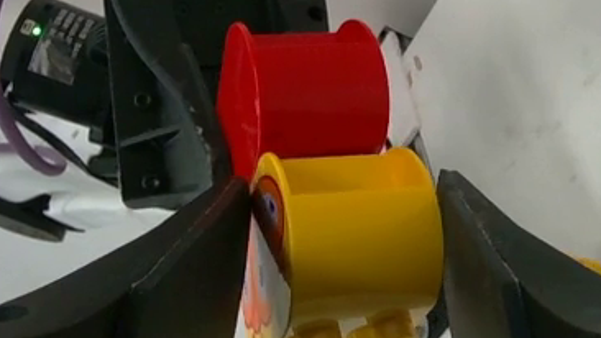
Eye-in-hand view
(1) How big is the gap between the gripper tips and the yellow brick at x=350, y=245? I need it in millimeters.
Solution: 30
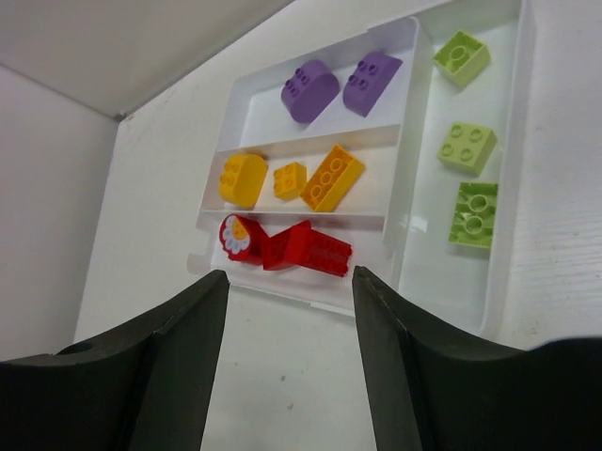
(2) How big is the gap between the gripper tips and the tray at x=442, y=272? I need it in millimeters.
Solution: 179
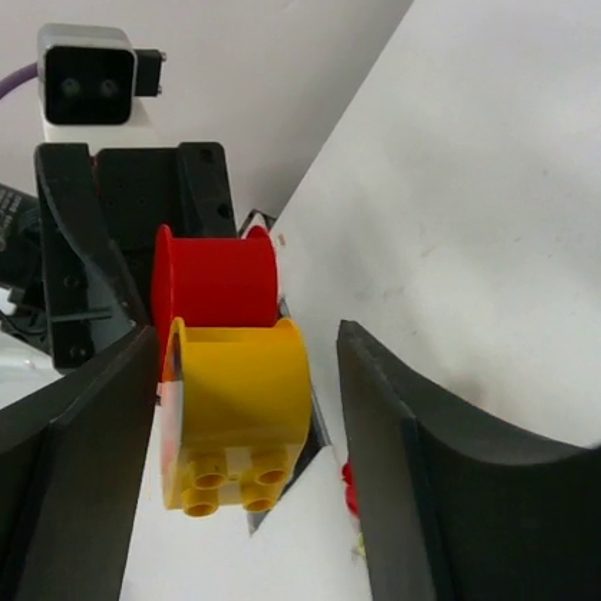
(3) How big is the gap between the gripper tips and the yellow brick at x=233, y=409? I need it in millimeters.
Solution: 20
